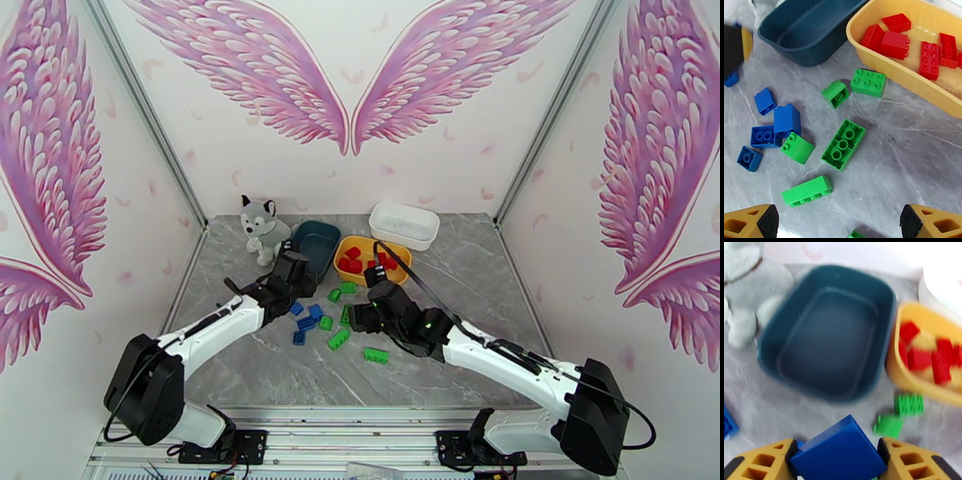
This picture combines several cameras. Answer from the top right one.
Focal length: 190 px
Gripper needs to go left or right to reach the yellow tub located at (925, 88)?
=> right
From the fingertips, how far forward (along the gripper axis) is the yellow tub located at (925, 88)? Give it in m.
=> 0.161 m
